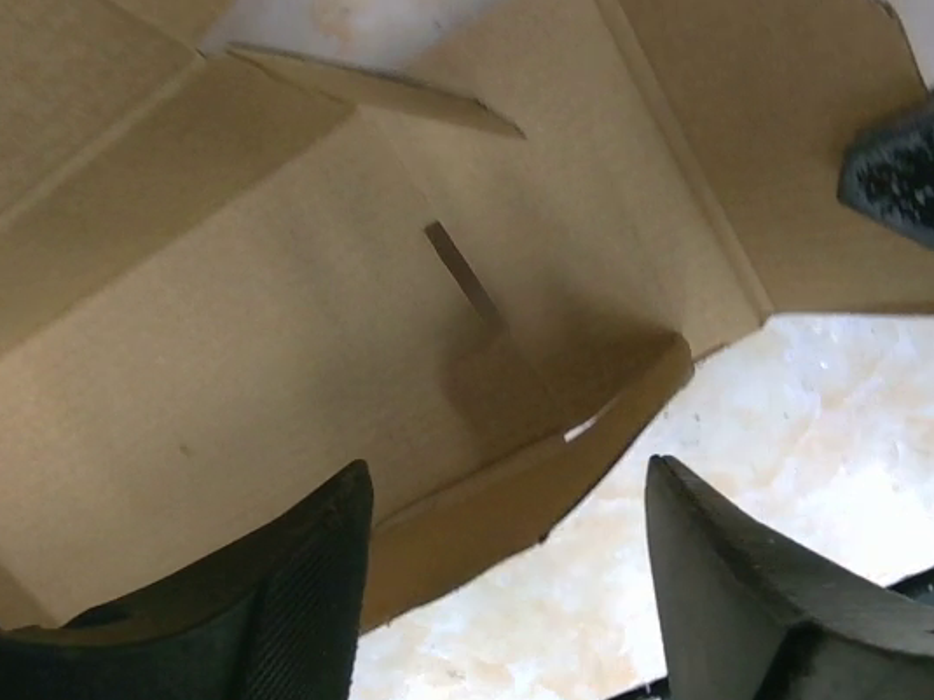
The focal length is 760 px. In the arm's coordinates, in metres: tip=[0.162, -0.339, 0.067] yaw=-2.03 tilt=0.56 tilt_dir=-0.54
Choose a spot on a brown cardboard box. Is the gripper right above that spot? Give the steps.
Brown cardboard box: pixel (164, 276)
Going straight down, the gripper lands at: (503, 388)
Offset right in the picture: about -0.085 m
Offset up in the picture: about 0.030 m
Picture right, in the arm's axes = (cos(yaw), sin(yaw)) = (cos(-2.03), sin(-2.03)) = (-0.443, -0.896)
Picture up, in the arm's axes = (-sin(yaw), cos(yaw)) = (0.896, -0.443)
Move = offset right * picture right + offset up * picture up = -0.085 * (-0.443, -0.896) + 0.030 * (0.896, -0.443) = (0.065, 0.063) m
Goal = tip + move = (0.162, -0.339) + (0.065, 0.063) = (0.227, -0.276) m
Distance to move = sqrt(0.065^2 + 0.063^2) = 0.091 m
Lined up (within 0.02 m)? 0.091 >= 0.02, so no
